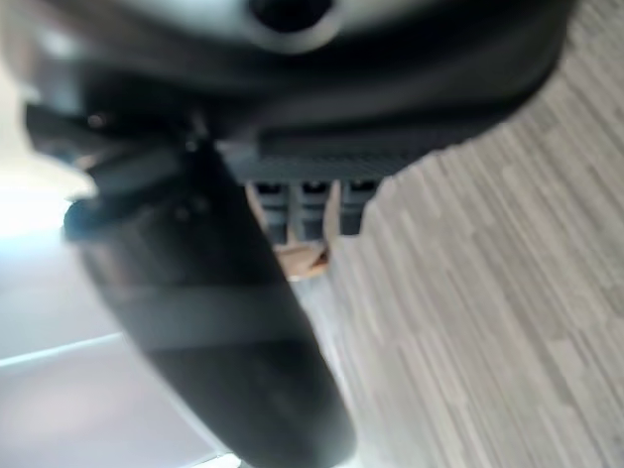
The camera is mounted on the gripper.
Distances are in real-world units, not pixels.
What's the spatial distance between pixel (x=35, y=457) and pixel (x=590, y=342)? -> About 103 inches.
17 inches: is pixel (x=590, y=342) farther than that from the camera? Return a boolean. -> True
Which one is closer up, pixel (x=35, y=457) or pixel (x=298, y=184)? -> Pixel (x=298, y=184).
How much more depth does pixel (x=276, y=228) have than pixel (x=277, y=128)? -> About 3 inches.
